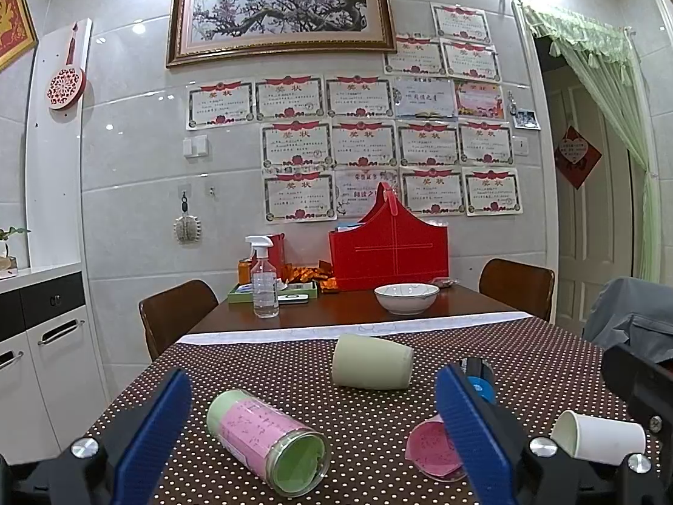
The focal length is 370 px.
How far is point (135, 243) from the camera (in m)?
1.459
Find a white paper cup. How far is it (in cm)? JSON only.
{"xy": [601, 436], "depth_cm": 23.2}
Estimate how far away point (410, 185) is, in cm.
145.1
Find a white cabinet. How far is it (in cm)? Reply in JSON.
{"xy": [0, 352], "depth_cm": 87.0}
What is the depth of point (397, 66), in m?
1.384
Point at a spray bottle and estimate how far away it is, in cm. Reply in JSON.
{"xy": [263, 280], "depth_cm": 99.7}
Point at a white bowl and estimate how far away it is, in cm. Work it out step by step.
Location: (406, 298)
Edges: (377, 299), (435, 299)
Span in the image = 435 - 377 = 58 px
Physical span ≈ 14.9 cm
Depth = focal length * physical span / span in the image = 370 * 14.9 / 58 = 95.1 cm
